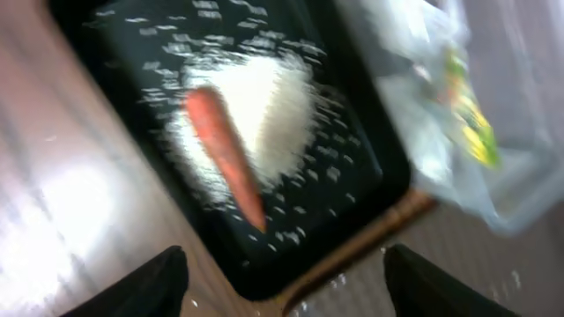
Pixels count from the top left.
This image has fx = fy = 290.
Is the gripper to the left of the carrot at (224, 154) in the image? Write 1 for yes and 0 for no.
0
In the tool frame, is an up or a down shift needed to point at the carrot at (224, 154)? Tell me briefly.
Move down.
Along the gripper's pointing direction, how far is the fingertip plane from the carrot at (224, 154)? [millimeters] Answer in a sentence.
Along where the gripper points, the separation between its tips and the carrot at (224, 154) is 136 millimeters.
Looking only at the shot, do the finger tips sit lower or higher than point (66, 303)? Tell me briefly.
The finger tips are higher in the shot.
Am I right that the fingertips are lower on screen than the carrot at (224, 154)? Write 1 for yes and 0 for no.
1.
